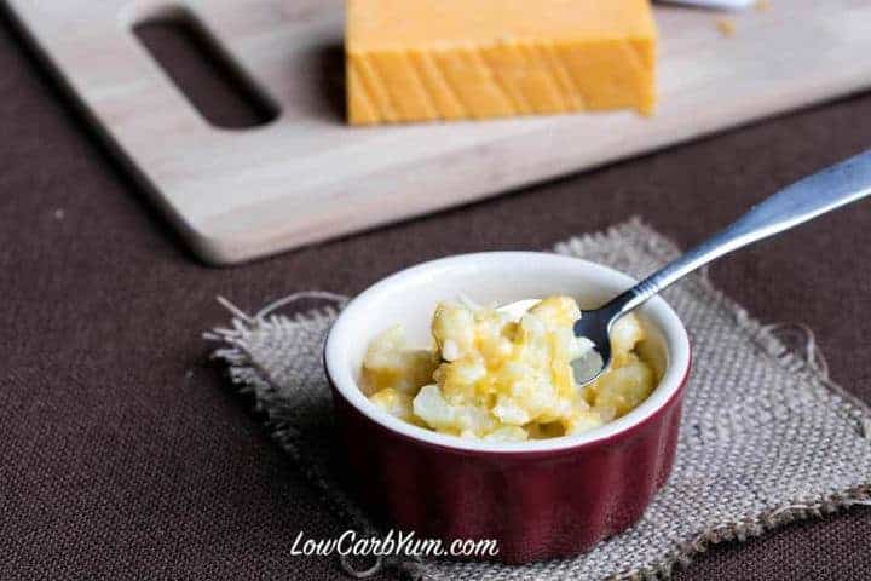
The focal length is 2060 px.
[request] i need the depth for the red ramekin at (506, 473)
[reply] approximately 0.484 m
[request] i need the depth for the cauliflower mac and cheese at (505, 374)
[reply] approximately 0.488 m
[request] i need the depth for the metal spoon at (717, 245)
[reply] approximately 0.541 m
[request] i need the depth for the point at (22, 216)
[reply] approximately 0.662 m
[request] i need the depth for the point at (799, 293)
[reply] approximately 0.610 m
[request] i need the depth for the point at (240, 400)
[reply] approximately 0.568 m
